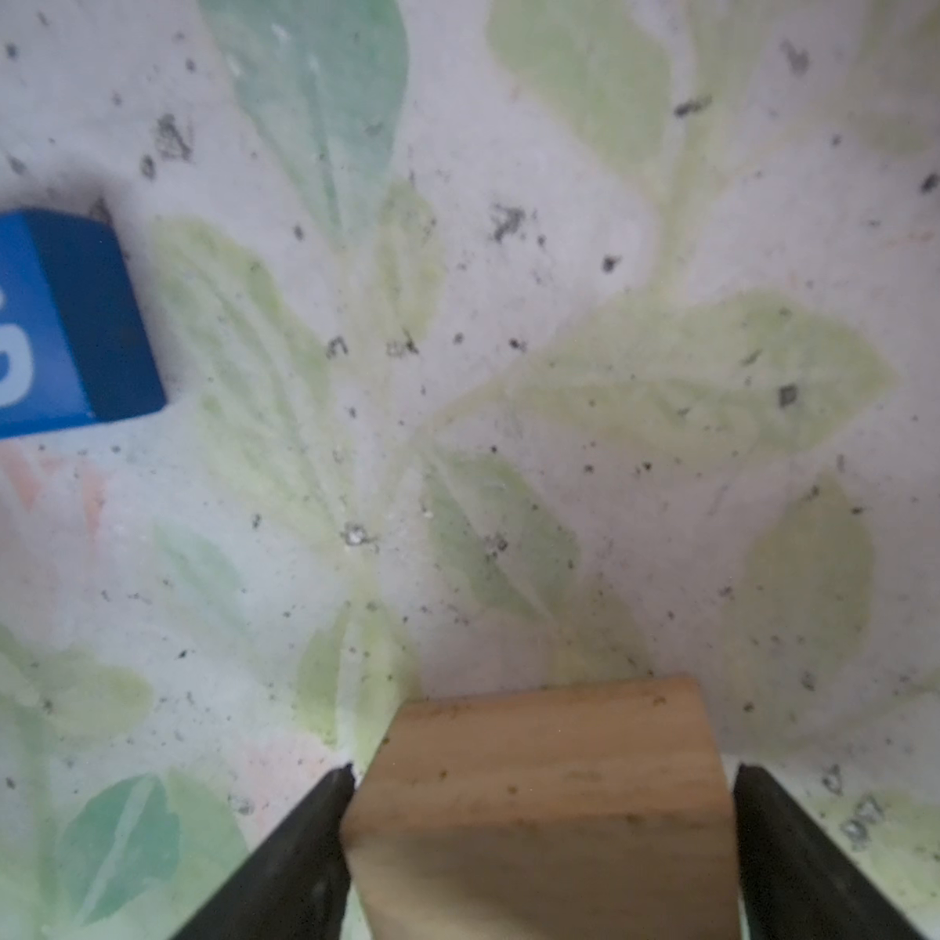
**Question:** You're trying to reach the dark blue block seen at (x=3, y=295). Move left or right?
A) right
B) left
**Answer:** B

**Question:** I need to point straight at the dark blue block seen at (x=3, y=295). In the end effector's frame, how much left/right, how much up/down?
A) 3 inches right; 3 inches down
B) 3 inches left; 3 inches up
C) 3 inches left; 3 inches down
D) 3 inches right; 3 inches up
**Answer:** B

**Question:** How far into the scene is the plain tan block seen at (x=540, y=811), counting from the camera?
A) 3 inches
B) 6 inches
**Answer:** A

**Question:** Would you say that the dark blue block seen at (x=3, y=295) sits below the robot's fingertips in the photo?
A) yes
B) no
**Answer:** B

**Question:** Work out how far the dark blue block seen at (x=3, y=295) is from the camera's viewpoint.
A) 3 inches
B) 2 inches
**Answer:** A

